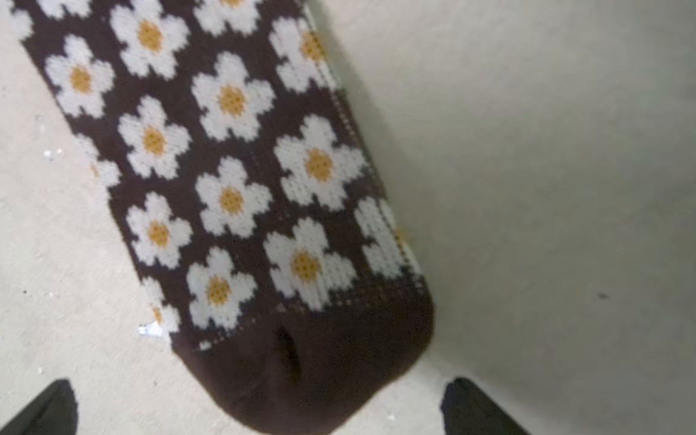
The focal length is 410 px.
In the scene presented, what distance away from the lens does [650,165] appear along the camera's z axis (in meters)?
0.102

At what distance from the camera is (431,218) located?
0.110m

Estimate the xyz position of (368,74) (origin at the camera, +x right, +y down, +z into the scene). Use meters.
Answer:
(0.004, -0.032, 0.100)

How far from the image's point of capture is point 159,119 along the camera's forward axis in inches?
4.04

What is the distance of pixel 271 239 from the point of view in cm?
10.9

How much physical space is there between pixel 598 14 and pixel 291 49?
2.50 inches

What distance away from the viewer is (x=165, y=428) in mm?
143

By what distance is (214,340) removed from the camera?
4.64 inches

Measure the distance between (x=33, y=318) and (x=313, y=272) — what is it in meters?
0.113

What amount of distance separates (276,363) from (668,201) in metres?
0.097

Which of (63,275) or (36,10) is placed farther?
(63,275)

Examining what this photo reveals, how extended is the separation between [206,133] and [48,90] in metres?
0.057

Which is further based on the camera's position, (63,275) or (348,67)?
(63,275)

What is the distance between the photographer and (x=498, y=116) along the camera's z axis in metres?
0.101

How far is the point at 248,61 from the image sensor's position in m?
0.097

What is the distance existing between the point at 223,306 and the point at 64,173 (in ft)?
0.217

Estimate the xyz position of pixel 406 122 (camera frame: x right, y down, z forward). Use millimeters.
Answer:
(13, -22, 103)

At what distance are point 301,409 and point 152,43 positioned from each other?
0.329 ft

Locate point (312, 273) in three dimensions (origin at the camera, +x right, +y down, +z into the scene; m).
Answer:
(-0.010, 0.013, 0.110)

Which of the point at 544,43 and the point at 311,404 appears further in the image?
the point at 311,404

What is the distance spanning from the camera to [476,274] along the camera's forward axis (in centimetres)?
11.3
